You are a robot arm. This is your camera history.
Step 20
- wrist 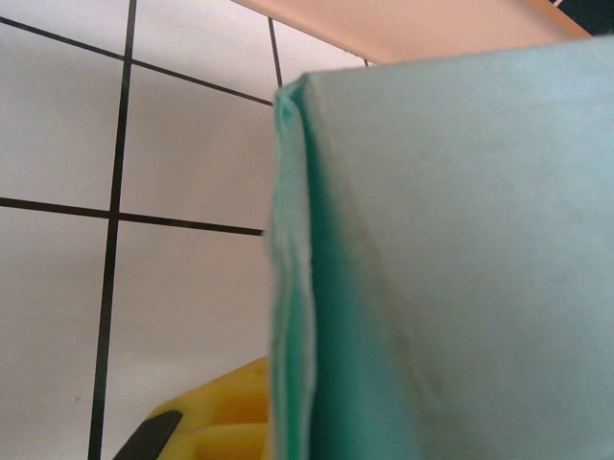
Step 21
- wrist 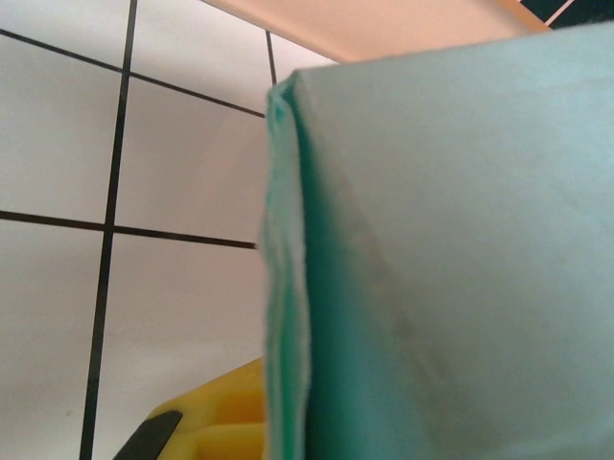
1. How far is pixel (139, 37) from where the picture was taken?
about 0.231 m
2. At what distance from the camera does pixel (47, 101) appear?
about 0.181 m
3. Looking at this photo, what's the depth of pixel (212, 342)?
about 0.172 m
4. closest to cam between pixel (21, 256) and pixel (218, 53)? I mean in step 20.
pixel (21, 256)
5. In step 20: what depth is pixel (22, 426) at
about 0.123 m
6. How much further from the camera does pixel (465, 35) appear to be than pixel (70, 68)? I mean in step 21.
about 0.184 m
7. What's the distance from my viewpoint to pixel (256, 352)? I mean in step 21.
about 0.181 m
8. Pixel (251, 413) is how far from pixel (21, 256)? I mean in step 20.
about 0.124 m
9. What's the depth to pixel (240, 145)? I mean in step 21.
about 0.236 m
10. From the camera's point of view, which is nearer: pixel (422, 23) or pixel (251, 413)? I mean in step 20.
pixel (251, 413)
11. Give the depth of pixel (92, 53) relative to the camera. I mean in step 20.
about 0.201 m
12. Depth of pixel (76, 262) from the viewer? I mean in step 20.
about 0.152 m
